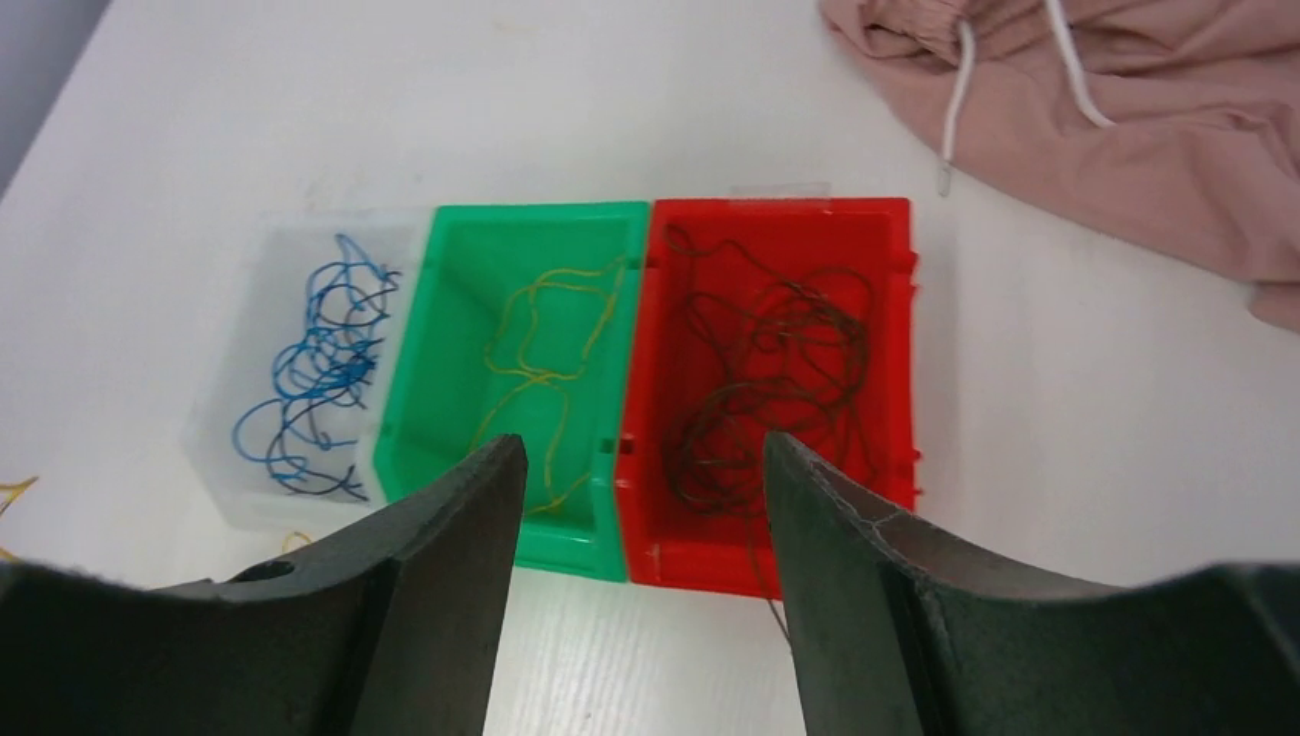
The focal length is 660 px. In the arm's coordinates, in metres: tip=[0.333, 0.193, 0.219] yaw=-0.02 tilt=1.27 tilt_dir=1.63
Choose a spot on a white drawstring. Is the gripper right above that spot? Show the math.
White drawstring: pixel (968, 49)
Spot straight below the gripper: (734, 536)
Error right in the image ≈ 0.138 m
Error up in the image ≈ 0.249 m
Image right, in the arm's axes = (cos(yaw), sin(yaw)) = (cos(-0.02), sin(-0.02)) = (1.000, -0.020)
Image up, in the arm's axes = (-sin(yaw), cos(yaw)) = (0.020, 1.000)
Move = error right · image right + error up · image up = 0.138 · (1.000, -0.020) + 0.249 · (0.020, 1.000) = (0.143, 0.246) m
Target = tip + move = (0.333, 0.193) + (0.143, 0.246) = (0.476, 0.439) m
Length of the move = √(0.143² + 0.246²) = 0.285 m
Lined up (within 0.02 m)? 0.285 ≥ 0.02, so no
